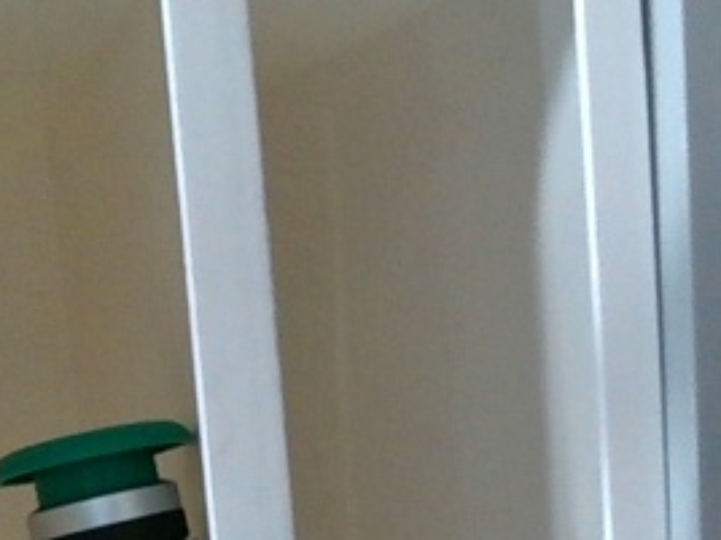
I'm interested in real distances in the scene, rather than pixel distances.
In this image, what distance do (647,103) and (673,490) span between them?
6.4 centimetres

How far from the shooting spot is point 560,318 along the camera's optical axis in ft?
0.581

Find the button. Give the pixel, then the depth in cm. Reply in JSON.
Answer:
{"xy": [98, 538], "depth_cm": 18.4}

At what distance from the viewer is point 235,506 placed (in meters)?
0.145

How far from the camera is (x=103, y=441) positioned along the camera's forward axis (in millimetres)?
190

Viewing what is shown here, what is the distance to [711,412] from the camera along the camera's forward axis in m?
0.166

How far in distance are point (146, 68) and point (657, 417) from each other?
108mm

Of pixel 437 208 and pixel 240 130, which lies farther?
pixel 437 208

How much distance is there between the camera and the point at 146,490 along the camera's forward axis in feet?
0.613

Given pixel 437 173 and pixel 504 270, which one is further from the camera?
pixel 437 173

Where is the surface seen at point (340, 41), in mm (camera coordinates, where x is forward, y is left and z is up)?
(256, 5, 55)

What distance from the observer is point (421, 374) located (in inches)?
9.34

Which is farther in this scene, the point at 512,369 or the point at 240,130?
the point at 512,369

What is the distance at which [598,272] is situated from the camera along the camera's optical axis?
0.167 metres

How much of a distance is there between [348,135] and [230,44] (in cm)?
12.7

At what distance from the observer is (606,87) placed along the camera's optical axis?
0.540 ft

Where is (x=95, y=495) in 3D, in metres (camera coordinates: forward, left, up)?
(0.186, 0.047, -0.040)

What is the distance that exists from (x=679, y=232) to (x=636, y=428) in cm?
3.3
